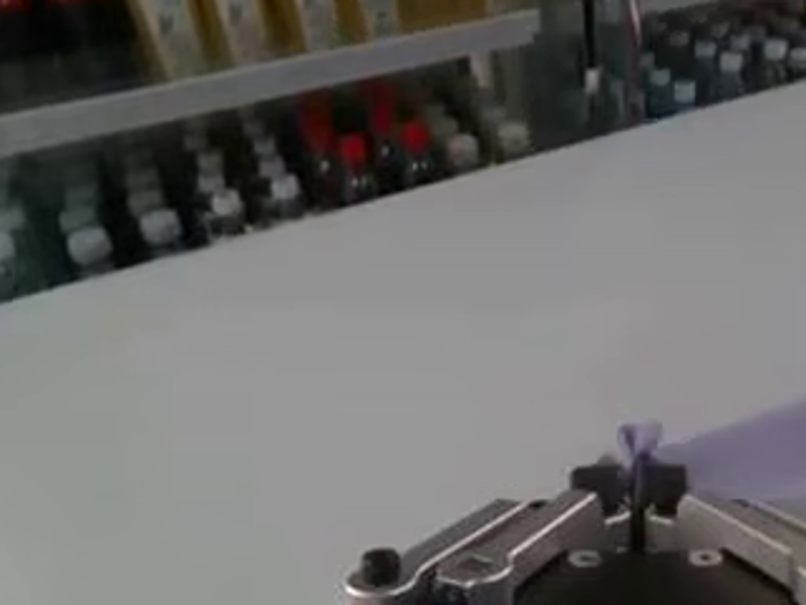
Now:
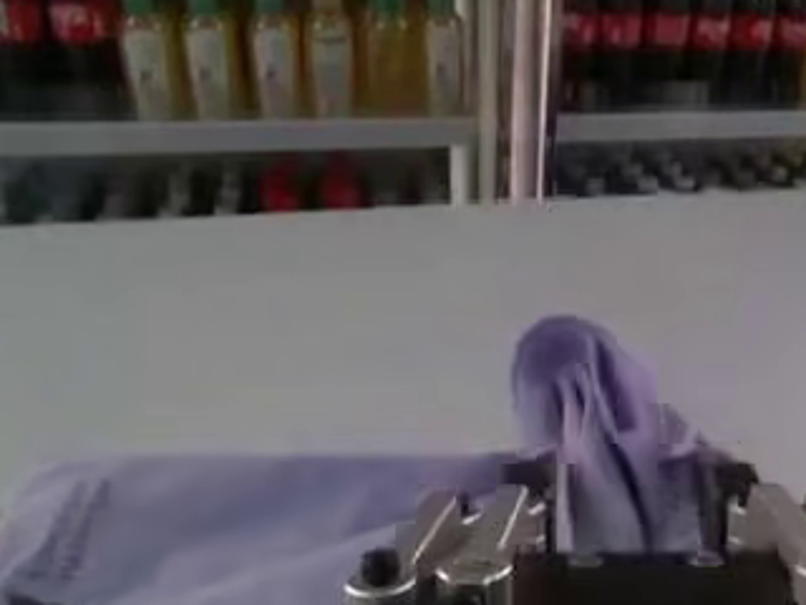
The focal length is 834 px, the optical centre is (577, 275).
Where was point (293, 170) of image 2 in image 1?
[330, 105]
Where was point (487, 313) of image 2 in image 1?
out of view
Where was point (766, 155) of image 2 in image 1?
out of view
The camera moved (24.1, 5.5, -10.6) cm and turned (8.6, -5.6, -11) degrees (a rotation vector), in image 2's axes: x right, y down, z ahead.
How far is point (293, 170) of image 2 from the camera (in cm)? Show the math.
Match in image 1: (330, 105)
Lens distortion: small
With the camera's turn undone = (330, 105) rotated by (-8.6, 5.6, 11) degrees = (444, 200)
Disparity in x = 444 − 293 = 151 px
Pixels from centre = 444 − 577 = -133 px
Depth = (focal length × move right − pixels from centre × move ahead) ÷ disparity = (834 × 24.1 − (-133) × (-10.6)) ÷ 151 = (20099.4 − 1409.8) ÷ 151 = 18689.6 ÷ 151 = 123.8 cm
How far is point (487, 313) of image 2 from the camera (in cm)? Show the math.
Match in image 1: out of view, so can't triangulate
Depth by eye ≈ 49.7 cm
